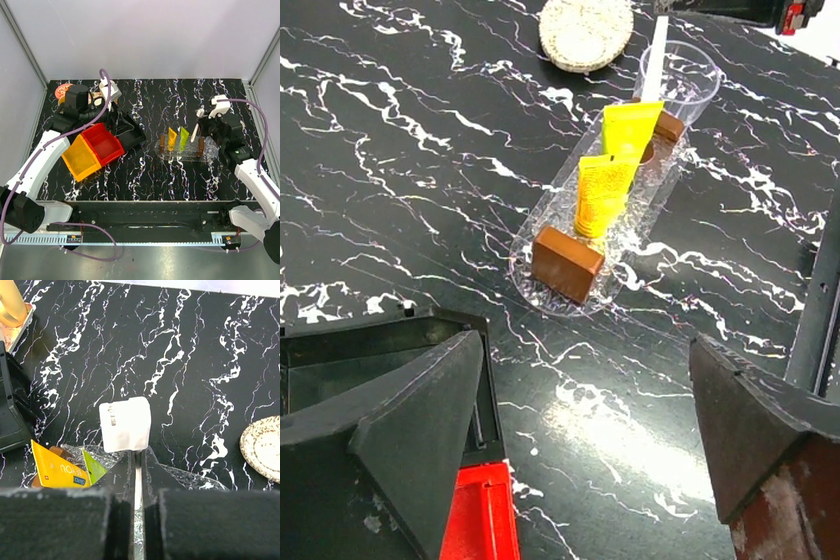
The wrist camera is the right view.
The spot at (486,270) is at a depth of 18.0 in.
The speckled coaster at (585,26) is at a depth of 23.2 in.
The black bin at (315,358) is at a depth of 15.5 in.
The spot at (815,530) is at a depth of 2.6 in.
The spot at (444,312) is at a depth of 14.5 in.
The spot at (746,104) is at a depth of 22.8 in.
